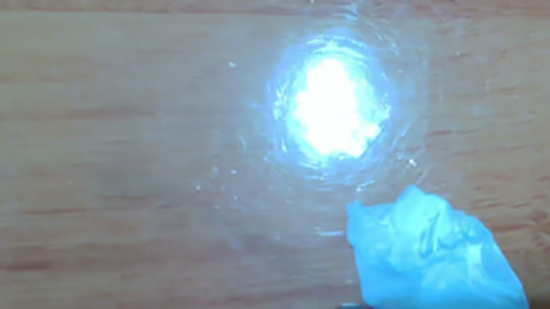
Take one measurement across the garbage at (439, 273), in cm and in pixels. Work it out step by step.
Actual size ≈ 4.3 cm
Opposite edges: (370, 306), (498, 246)
Size in the image = sqrt((498 - 370)^2 + (306 - 246)^2) = 141 px
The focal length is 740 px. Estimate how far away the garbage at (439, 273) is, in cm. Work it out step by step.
Distance = focal length * actual size / size in the image = 740 * 4.3 / 141 = 22.6 cm
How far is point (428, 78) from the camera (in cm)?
24.0
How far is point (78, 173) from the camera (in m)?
0.239
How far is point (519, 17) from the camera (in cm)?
24.1
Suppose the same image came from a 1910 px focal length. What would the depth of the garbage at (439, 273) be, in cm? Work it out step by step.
Distance = focal length * actual size / size in the image = 1910 * 4.3 / 141 = 58.2 cm
